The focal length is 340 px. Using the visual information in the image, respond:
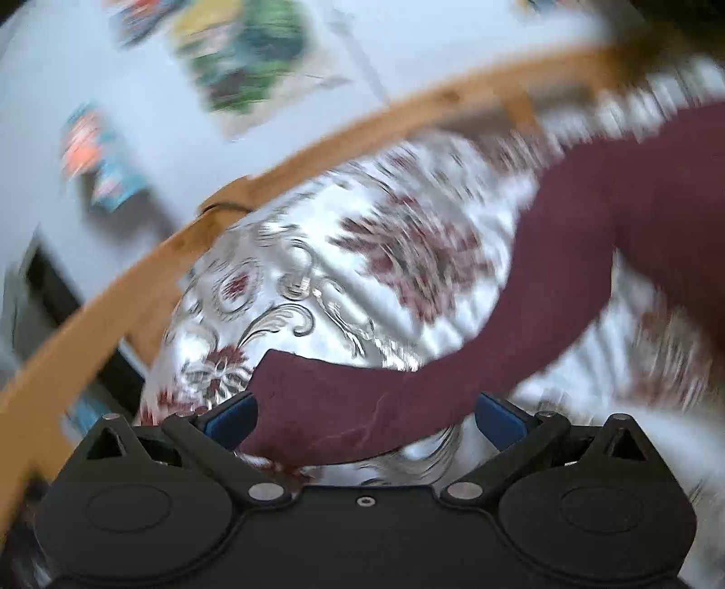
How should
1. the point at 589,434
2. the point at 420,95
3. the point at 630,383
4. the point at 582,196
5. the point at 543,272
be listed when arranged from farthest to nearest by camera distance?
the point at 420,95
the point at 582,196
the point at 543,272
the point at 630,383
the point at 589,434

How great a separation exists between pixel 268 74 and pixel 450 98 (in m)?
0.336

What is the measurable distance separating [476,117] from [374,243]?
13.65 inches

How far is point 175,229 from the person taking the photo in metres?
0.674

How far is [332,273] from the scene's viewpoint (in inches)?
11.68

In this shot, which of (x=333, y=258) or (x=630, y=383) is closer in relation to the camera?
(x=630, y=383)

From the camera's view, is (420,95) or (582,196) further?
(420,95)

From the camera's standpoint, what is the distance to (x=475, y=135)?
49.4 cm

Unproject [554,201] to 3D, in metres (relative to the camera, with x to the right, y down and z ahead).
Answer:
(0.206, -0.121, 0.315)

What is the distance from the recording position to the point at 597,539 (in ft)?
0.122

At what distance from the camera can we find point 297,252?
31.9cm

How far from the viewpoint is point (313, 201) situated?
0.398 m

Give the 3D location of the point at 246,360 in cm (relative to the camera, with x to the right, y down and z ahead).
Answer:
(-9.7, 3.9, 26.0)

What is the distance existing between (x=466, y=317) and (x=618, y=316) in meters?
0.133

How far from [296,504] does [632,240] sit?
0.336 m

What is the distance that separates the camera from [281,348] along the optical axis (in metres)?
0.264

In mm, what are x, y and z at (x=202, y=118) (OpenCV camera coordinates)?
(-329, -390, 538)

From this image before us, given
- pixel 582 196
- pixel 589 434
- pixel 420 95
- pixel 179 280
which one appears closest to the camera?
pixel 589 434

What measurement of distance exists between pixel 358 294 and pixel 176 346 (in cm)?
18.2

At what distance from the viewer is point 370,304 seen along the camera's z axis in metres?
0.277

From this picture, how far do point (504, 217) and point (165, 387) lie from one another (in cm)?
39.4

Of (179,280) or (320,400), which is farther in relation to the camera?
(179,280)

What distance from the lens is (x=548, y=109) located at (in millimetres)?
457
